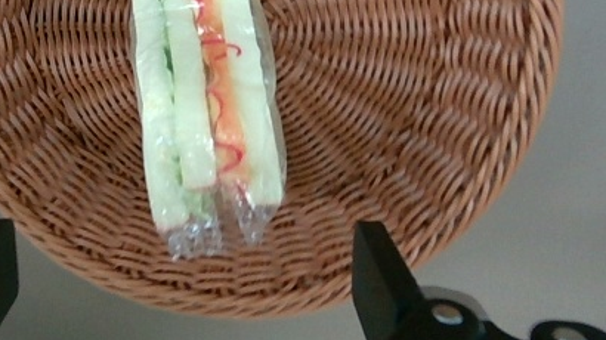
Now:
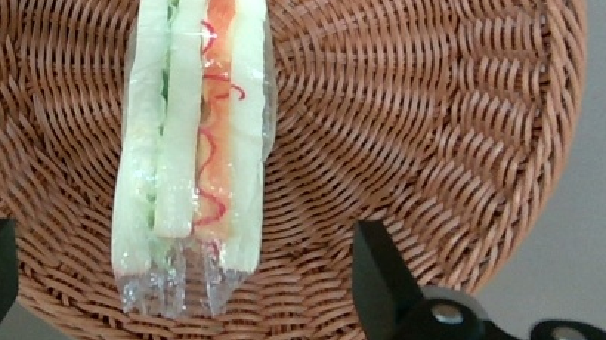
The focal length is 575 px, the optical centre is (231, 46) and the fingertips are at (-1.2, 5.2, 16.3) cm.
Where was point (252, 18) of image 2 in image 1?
out of view
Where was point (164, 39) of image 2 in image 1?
[159, 18]
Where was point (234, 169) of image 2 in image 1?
[242, 116]
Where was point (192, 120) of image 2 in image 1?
[198, 83]
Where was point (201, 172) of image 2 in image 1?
[215, 127]
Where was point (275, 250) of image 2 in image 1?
[317, 190]
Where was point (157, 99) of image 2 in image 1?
[163, 72]
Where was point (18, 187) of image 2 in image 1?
[69, 184]
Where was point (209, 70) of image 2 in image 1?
[204, 36]
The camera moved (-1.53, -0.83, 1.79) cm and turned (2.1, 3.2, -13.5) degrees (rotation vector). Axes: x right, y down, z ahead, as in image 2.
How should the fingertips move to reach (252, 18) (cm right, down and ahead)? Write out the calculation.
Match in image 1: out of view, so can't triangulate
Depth by eye ≈ 22.1 cm
Right of the camera = (x − centre x) × depth ÷ focal length = (252 − 231) × 22.1 ÷ 575 = 0.8 cm
Down from the camera = (y − centre y) × depth ÷ focal length = (18 − 46) × 22.1 ÷ 575 = -1.1 cm
From the fingertips = (right, down, depth) − fingertips = (0.8, -1.1, 22.1) − (-1.2, 5.2, 16.3) = (2.0, -6.3, 5.8) cm
Is that point where the fingertips would close? no
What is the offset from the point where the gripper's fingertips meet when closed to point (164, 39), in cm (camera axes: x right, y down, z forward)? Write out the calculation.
Match in image 1: (159, 18)
Lens distortion: small
With the camera's turn undone = (159, 18) rotated by (-2.1, -3.2, 13.5) degrees = (133, 19)
Disparity in x = 133 − 164 = -31 px
Pixels from centre = 133 − 231 = -98 px
Depth = (focal length × move right − pixels from centre × move ahead) ÷ disparity = (575 × (-1.53) − (-98) × 1.79) ÷ (-31) = (-879.75 − (-175.42)) ÷ (-31) = -704.33 ÷ (-31) = 22.7 cm
Right of the camera = (x − centre x) × depth ÷ focal length = (164 − 231) × 22.7 ÷ 575 = -2.6 cm
Down from the camera = (y − centre y) × depth ÷ focal length = (39 − 46) × 22.7 ÷ 575 = -0.3 cm
From the fingertips = (right, down, depth) − fingertips = (-2.6, -0.3, 22.7) − (-1.2, 5.2, 16.3) = (-1.4, -5.5, 6.4) cm
Is that point where the fingertips would close? no
